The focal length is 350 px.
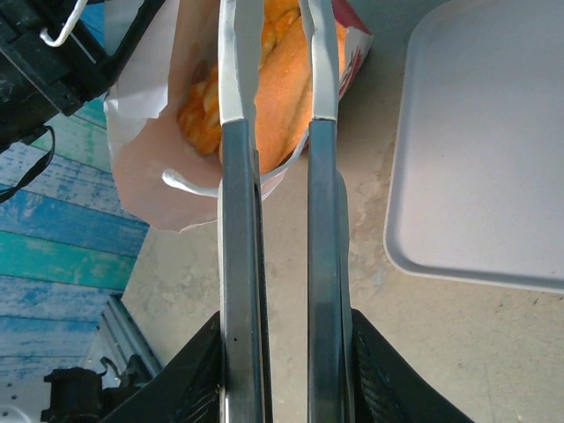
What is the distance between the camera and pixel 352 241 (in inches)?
13.78

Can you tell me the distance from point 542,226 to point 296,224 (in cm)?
24.1

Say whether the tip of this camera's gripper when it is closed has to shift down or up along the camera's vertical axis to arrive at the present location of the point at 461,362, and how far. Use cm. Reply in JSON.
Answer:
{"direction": "down", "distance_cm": 8.0}

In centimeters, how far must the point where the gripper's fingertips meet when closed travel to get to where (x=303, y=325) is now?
28.2

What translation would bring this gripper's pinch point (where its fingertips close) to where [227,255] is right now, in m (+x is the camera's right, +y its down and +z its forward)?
(-0.015, -0.022, -0.013)

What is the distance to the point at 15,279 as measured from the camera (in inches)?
25.35

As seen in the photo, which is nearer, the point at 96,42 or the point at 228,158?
the point at 228,158

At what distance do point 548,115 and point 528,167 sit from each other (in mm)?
42

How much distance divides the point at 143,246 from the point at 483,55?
2.151ft

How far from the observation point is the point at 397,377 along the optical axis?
0.059 metres

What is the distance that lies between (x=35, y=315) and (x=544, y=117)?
855 mm

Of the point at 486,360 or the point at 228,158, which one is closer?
the point at 228,158

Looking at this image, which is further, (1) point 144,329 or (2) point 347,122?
(1) point 144,329

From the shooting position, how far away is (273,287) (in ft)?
1.347

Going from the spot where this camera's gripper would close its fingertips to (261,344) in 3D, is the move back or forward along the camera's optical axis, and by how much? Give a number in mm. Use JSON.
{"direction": "back", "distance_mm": 18}

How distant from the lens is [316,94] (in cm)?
9.5

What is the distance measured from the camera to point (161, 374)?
62 millimetres

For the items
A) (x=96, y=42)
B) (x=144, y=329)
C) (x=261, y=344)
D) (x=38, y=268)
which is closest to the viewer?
(x=261, y=344)

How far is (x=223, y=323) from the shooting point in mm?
80

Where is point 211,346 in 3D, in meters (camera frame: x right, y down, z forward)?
(-0.015, 0.029, 0.073)

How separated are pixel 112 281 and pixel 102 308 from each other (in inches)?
2.55

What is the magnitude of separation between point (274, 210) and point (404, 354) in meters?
0.234

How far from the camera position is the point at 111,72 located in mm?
235

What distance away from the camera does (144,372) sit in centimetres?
56.0

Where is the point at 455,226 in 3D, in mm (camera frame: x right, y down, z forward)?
(141, 14, 280)

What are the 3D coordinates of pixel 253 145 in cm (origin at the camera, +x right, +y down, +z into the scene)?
(-0.8, -1.7, 9.1)

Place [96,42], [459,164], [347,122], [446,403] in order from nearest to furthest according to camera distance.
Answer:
[446,403] < [96,42] < [459,164] < [347,122]
